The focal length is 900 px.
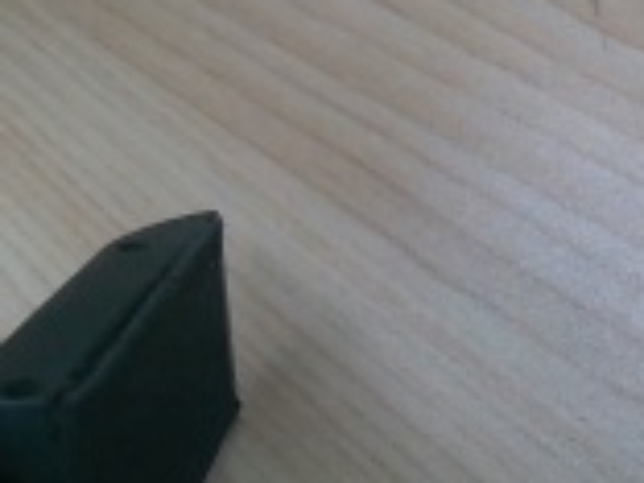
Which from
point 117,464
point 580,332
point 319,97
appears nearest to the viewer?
point 117,464

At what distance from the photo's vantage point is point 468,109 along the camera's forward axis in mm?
122

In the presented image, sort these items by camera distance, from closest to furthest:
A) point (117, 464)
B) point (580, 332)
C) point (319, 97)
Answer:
point (117, 464), point (580, 332), point (319, 97)

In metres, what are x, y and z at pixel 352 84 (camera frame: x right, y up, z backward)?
(0.005, 0.022, -0.127)

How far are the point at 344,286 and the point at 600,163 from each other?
38mm

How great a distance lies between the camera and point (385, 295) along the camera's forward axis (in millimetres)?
112

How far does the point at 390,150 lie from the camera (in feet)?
0.397

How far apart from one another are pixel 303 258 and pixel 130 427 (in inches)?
1.83

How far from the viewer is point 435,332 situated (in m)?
0.108

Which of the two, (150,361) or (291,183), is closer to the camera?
(150,361)

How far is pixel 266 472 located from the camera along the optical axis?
0.104 meters

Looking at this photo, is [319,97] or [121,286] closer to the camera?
[121,286]

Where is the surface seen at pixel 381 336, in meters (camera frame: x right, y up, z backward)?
(0.008, -0.011, -0.109)

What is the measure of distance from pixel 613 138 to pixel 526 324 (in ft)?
0.098

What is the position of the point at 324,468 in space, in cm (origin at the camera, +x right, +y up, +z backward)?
(0.1, -2.5, -10.3)

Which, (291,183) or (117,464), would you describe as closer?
(117,464)

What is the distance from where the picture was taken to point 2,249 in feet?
0.402

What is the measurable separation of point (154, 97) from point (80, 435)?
74mm

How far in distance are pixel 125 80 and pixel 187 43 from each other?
0.010 m

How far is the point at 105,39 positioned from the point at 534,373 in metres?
0.079

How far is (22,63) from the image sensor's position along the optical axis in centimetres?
13.6

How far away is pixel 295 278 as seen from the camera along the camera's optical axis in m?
0.115

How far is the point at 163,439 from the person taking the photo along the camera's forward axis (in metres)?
0.078
